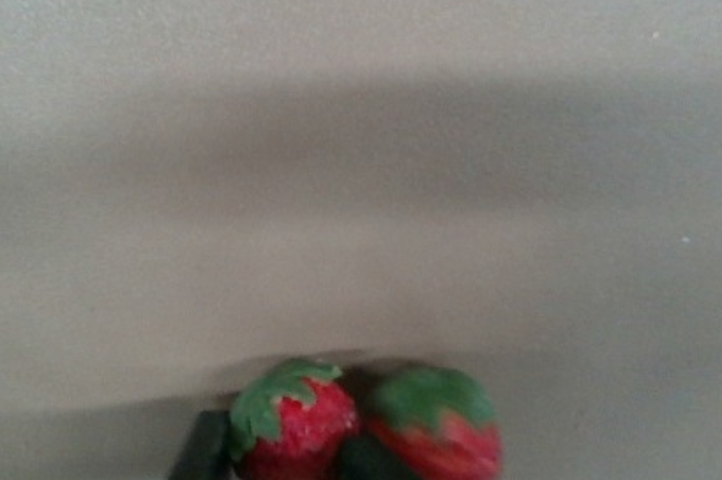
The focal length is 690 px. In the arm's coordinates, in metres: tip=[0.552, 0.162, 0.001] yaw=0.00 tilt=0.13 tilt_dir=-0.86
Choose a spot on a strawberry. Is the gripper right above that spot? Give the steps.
Strawberry: pixel (292, 419)
Where the gripper would land: (296, 454)
Offset right in the picture ≈ -0.001 m
Offset up in the picture ≈ 0.019 m
Picture right, in the arm's axes = (cos(yaw), sin(yaw)) = (cos(0.00), sin(0.00)) = (1.000, 0.000)
Picture up, in the arm's axes = (-sin(yaw), cos(yaw)) = (0.000, 1.000)
Move = offset right × picture right + offset up × picture up = -0.001 × (1.000, 0.000) + 0.019 × (0.000, 1.000) = (-0.001, 0.019) m
Goal = tip + move = (0.552, 0.162) + (-0.001, 0.019) = (0.551, 0.181) m
Length of the move = √((-0.001)² + 0.019²) = 0.019 m
Lined up (within 0.02 m)? 0.019 < 0.02, so yes
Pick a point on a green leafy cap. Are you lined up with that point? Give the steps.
Green leafy cap: pixel (253, 415)
Where the gripper would land: (296, 454)
Offset right in the picture ≈ -0.009 m
Offset up in the picture ≈ 0.018 m
Picture right, in the arm's axes = (cos(yaw), sin(yaw)) = (cos(0.00), sin(0.00)) = (1.000, 0.000)
Picture up, in the arm's axes = (-sin(yaw), cos(yaw)) = (0.000, 1.000)
Move = offset right × picture right + offset up × picture up = -0.009 × (1.000, 0.000) + 0.018 × (0.000, 1.000) = (-0.009, 0.018) m
Goal = tip + move = (0.552, 0.162) + (-0.009, 0.018) = (0.543, 0.180) m
Length of the move = √((-0.009)² + 0.018²) = 0.02012 m
Lined up (within 0.02 m)? 0.02012 ≥ 0.02, so no
